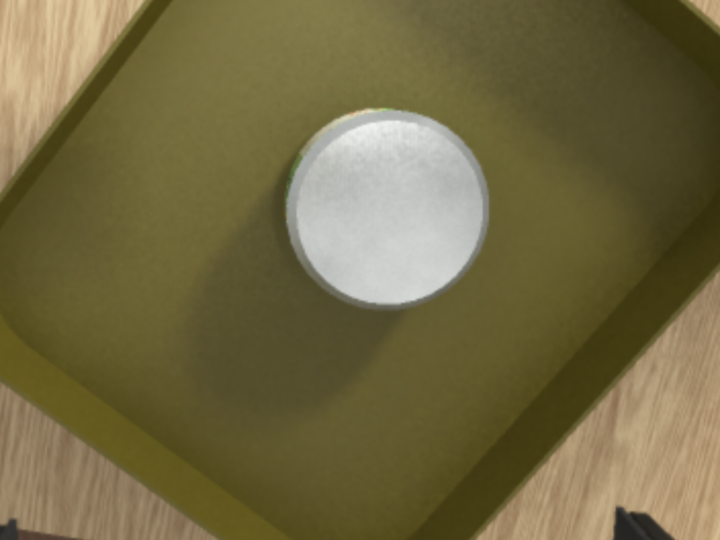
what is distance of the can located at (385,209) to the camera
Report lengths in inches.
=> 11.2 inches
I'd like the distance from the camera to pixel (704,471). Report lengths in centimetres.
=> 37.9 centimetres
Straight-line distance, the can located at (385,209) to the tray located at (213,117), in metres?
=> 0.089 metres
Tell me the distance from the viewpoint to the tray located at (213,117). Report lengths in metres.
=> 0.298 metres
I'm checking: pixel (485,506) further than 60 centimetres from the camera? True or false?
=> false
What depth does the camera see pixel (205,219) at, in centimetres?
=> 30.9 centimetres
